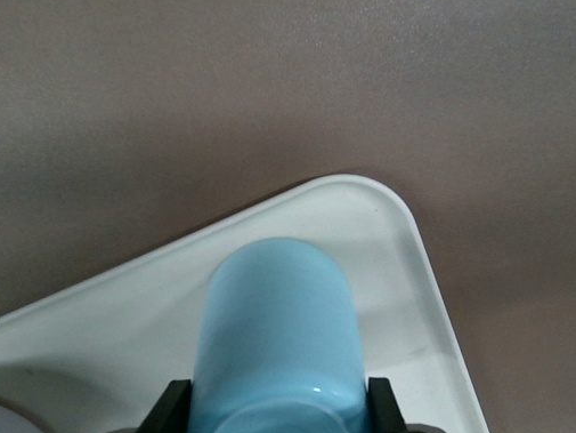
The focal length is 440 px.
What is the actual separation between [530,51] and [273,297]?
147 millimetres

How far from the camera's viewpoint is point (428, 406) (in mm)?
224

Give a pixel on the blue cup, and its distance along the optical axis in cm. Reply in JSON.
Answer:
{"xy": [280, 375], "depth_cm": 12.7}

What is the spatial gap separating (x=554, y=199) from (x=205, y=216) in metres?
0.160

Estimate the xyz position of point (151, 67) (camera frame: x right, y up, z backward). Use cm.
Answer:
(-5.4, 5.8, -17.8)

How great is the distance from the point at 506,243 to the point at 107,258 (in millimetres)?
183

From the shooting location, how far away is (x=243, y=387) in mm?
126

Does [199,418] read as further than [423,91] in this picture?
No

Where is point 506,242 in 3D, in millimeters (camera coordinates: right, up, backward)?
(104, -12, -204)

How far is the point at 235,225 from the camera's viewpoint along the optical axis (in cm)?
19.5

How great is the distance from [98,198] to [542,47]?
19.7 centimetres

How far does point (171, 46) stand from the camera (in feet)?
0.577

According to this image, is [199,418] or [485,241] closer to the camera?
[199,418]

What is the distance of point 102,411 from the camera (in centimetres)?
21.7

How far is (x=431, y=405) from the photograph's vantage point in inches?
8.83

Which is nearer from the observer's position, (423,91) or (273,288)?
(273,288)

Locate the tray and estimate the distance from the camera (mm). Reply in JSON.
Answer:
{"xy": [396, 249], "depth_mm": 201}

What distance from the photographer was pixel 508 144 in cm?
19.1

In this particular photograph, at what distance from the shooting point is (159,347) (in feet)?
0.686
